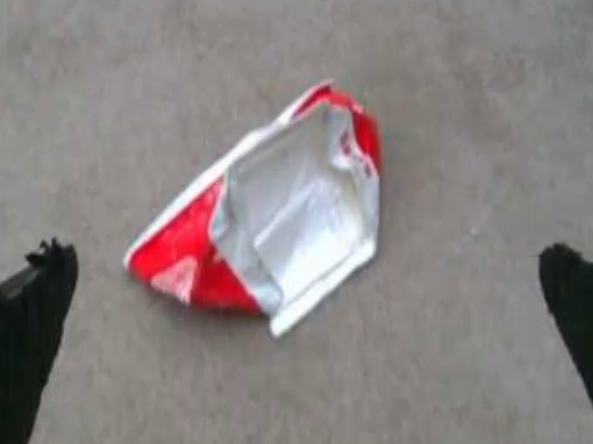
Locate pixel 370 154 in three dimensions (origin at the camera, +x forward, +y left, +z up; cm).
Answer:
(33.4, -4.2, 2.9)

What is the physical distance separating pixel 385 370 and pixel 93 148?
24.2cm

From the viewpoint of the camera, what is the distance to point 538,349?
0.959 feet

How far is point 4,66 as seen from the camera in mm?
467

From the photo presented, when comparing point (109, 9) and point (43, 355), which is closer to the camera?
point (43, 355)

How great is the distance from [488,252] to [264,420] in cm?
14.6

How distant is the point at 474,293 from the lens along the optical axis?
1.027 ft

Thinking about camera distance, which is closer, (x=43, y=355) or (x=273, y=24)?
(x=43, y=355)

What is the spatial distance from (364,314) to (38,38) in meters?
0.35

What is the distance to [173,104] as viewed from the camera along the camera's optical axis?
1.378ft

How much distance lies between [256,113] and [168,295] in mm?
128

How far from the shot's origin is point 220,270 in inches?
11.46

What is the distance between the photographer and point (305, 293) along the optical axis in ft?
1.03

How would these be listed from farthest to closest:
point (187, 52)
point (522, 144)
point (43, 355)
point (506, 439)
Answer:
1. point (187, 52)
2. point (522, 144)
3. point (506, 439)
4. point (43, 355)

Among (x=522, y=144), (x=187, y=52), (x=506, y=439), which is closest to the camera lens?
(x=506, y=439)

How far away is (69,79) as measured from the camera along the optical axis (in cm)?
44.9

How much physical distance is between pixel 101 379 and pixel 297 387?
0.354ft

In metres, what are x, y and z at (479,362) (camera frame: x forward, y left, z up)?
(0.291, -0.093, -0.054)

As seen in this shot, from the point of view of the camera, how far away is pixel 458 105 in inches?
15.48

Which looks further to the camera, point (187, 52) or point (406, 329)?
point (187, 52)

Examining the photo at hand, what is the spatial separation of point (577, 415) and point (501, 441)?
1.49 inches

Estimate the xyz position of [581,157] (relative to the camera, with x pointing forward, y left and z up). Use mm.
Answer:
(358, -174, 29)

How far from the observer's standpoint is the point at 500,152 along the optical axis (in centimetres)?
36.7
